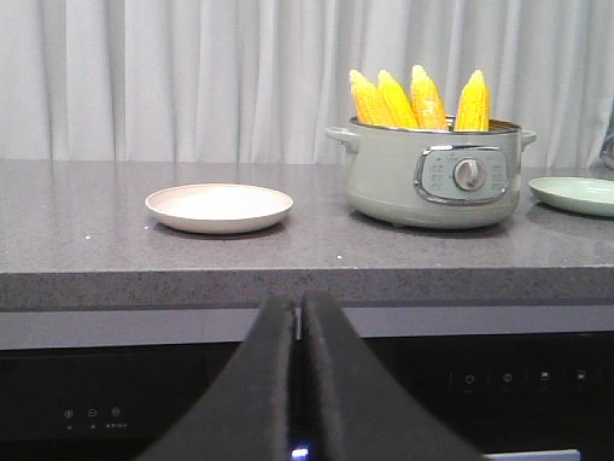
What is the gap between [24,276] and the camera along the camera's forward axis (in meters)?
0.608

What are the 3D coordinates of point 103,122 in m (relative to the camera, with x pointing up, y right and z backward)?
(0.218, -0.411, -1.186)

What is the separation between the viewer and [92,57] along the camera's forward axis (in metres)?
1.146

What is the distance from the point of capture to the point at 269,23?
3.767ft

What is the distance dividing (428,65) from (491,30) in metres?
0.148

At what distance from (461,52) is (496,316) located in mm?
707

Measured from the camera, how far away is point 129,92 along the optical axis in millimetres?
1169

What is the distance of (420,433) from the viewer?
7.3cm

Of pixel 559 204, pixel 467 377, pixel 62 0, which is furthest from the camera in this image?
pixel 62 0

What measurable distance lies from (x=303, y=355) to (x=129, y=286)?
1.806ft

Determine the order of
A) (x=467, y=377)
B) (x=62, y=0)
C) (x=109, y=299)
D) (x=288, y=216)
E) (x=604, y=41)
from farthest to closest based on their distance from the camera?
(x=604, y=41), (x=62, y=0), (x=288, y=216), (x=467, y=377), (x=109, y=299)

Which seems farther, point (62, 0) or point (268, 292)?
point (62, 0)

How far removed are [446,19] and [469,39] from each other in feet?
0.216

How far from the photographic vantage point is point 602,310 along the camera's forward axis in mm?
724

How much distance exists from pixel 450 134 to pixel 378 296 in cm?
22.7

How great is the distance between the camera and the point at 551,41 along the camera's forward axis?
4.164ft

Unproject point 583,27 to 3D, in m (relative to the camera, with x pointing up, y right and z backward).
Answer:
(0.431, 0.584, -1.252)

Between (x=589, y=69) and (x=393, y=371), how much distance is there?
93.4 centimetres

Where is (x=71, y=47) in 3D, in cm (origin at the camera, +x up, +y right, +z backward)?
(35.6, -45.8, -113.5)

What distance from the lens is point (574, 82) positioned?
1282mm

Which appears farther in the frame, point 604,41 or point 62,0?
point 604,41

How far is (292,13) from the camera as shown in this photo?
1179 mm

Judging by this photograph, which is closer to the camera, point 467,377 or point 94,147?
point 467,377
